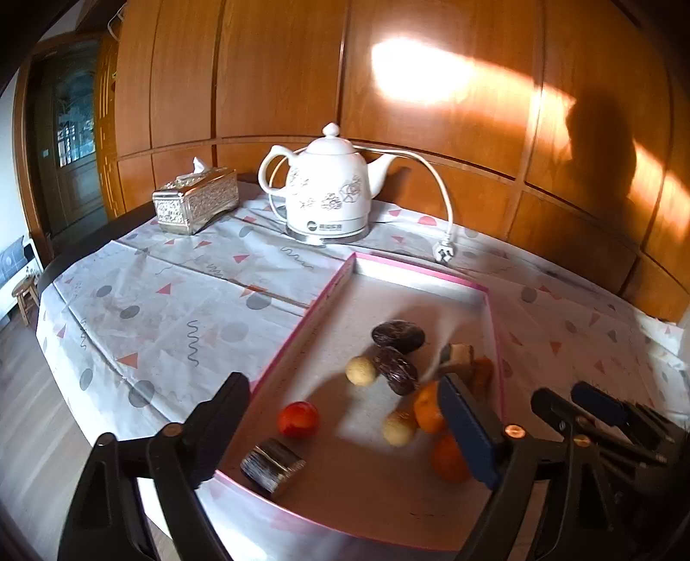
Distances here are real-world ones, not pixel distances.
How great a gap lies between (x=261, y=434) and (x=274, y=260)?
25.8 centimetres

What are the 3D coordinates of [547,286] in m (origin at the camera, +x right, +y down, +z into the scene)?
(0.391, -0.027, 0.395)

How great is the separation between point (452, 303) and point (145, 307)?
400 mm

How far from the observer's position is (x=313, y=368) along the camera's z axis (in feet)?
0.752

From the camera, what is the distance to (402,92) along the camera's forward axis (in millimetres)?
382

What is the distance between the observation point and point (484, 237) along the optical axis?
0.461 meters

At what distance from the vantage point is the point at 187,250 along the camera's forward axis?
39.8cm

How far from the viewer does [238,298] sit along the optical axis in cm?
30.5

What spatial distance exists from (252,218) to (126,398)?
416 mm

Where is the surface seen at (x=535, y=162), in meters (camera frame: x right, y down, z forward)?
(0.371, -0.265, 0.356)

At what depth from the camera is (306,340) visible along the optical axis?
0.251 meters

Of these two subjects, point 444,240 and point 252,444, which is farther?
point 444,240

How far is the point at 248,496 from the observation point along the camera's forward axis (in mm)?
127

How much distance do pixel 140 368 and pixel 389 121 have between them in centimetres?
56.1

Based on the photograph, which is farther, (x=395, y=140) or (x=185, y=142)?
(x=185, y=142)

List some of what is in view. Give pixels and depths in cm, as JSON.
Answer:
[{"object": "pink-rimmed tray", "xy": [307, 322], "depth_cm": 24.9}]

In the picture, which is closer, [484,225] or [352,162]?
[352,162]

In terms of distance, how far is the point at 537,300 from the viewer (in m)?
0.343
